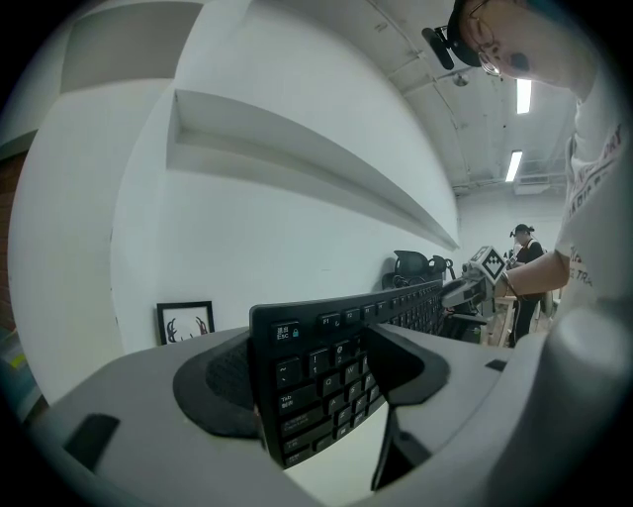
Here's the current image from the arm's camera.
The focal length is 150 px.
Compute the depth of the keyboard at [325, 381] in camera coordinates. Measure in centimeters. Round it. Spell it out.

Nine centimetres

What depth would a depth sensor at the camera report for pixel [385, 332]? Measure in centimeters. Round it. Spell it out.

Nine centimetres

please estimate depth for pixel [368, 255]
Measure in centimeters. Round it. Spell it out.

Eighty centimetres

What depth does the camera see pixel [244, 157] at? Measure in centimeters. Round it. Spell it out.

Forty-three centimetres

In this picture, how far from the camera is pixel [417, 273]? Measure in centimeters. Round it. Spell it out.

Ninety-two centimetres

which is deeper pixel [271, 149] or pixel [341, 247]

Pixel [341, 247]

